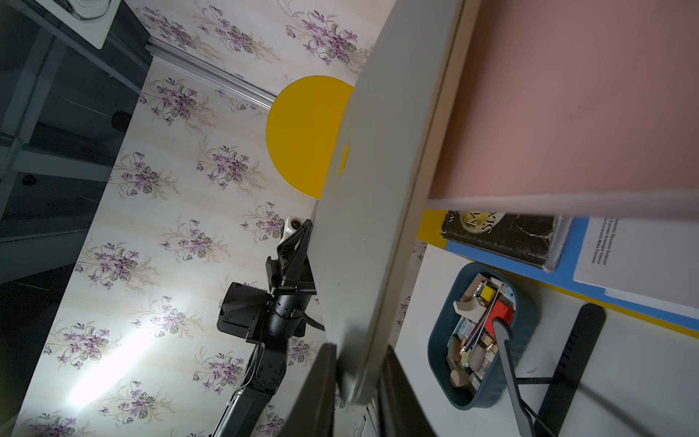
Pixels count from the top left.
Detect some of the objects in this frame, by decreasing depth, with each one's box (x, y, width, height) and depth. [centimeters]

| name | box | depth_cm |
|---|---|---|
| red eraser | [485, 300, 28, 37] | 46.2 |
| yellow round disc | [266, 76, 87, 123] | 42.8 |
| teal plastic container | [427, 262, 113, 148] | 40.6 |
| black book | [442, 211, 130, 61] | 30.4 |
| blue folder | [446, 217, 253, 114] | 28.6 |

